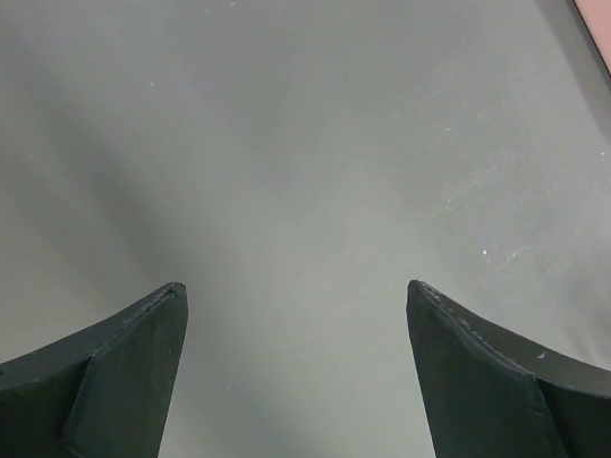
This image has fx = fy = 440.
(1) I'd like the distance from the camera to point (x=366, y=413). Reply in plain English.
Solution: Depth: 0.321 meters.
(2) From where this photo was taken, how far away is point (x=170, y=422)? Reply in plain English.
Solution: 0.305 meters.
(3) What's the distance from my viewpoint to point (x=391, y=45)? Reply in plain English.
Solution: Depth: 0.268 meters.
(4) Point (x=391, y=45) to point (x=50, y=234), how far? Reply in plain English.
Solution: About 0.238 meters.
(5) distance camera point (x=459, y=254)
Reply in plain English.
Solution: Its depth is about 0.302 meters.
